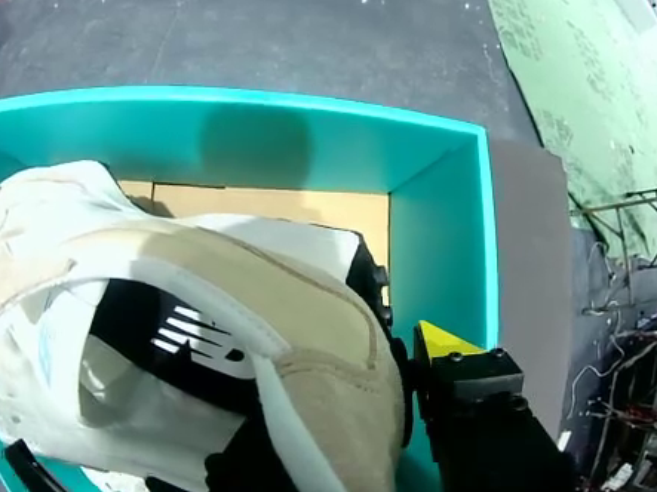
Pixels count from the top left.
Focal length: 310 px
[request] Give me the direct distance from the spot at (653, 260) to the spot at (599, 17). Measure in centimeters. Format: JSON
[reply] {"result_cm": 261.3}
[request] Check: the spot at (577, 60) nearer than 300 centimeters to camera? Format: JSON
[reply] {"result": true}
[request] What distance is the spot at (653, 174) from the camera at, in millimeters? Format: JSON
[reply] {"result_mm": 1550}
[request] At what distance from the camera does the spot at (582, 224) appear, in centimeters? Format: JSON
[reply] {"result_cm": 130.8}
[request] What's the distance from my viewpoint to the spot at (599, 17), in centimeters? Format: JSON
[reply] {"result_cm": 164.8}
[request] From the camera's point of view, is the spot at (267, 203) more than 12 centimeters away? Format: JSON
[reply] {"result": true}
